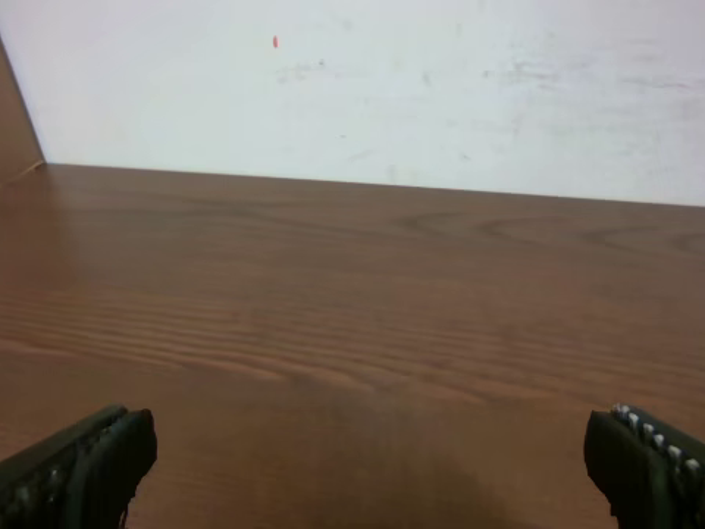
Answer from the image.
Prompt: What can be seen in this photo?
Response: A brown wood-grain surface, a scuffed white wall with a small red mark, a brown panel at the left edge, and two black gripper fingers.

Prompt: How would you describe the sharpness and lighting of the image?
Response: The image is somewhat soft, with a bright upper area and a dimmer lower part.

Prompt: Work out how far the wall at <489, 88> is from the camera's viewpoint. (in cm)
Response: 54.0

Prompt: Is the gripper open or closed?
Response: Wide open

Prompt: Based on this photo, what's the distance between point <638, 46> and the wall at <489, 88> (cm)?
Response: 15.8

